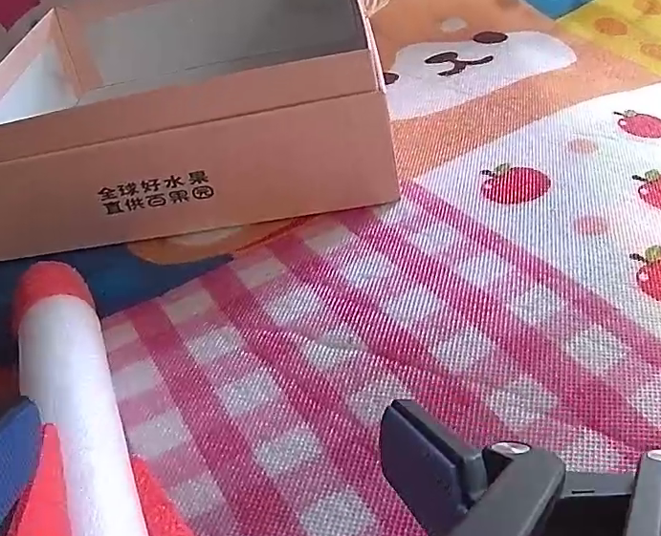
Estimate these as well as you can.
Now find how far the rocket near (83,439) is from the pink box near (179,161). In meters, please.
0.143
Which object lies further away from the lens, point (309,166) or the rocket near (83,439)?
point (309,166)
Camera-to-pink box near (179,161) range (meters)?
0.280
At what distance from the camera does point (75,129) appear (meters)?
0.273
Is point (589,19) farther from the camera than point (46,273), or is it the other way around?
point (589,19)
Not the pixel distance, the real one: how far is point (309,166) from point (525,71) (meters)?
0.171
